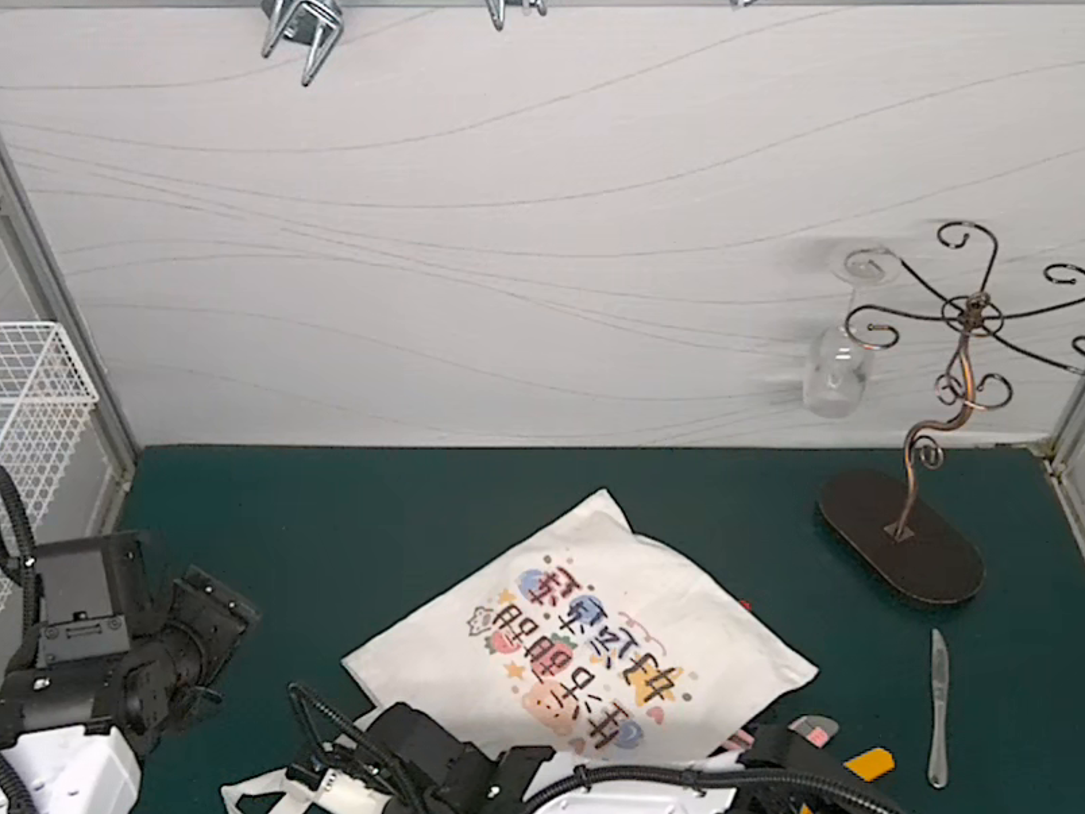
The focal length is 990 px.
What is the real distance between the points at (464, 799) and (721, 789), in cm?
23.7
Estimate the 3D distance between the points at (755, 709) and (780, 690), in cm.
3.6
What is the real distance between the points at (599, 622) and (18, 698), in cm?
60.7
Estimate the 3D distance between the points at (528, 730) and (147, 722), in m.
0.47
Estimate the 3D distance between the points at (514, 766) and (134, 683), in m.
0.28
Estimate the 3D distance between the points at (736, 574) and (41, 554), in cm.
70.9
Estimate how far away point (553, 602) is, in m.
1.07
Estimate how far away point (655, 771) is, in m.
0.63
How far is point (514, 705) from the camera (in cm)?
100.3
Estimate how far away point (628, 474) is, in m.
1.21
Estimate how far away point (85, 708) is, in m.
0.54
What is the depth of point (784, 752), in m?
0.58
